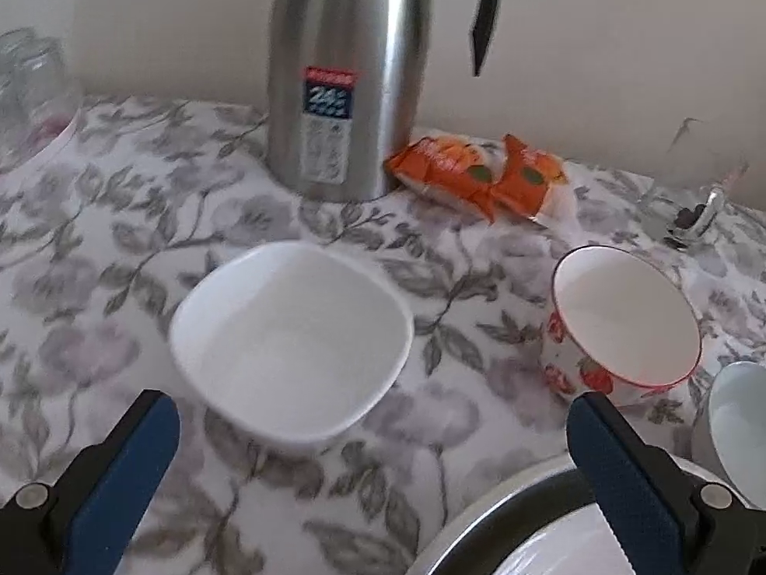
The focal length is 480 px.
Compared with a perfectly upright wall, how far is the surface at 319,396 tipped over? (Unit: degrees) 86
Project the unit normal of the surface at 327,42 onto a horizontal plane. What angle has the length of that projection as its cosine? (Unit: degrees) 18
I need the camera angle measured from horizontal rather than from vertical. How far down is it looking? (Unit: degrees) 48
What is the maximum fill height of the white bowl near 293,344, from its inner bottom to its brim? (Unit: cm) 6
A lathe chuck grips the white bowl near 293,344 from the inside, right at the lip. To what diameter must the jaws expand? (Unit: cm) 11
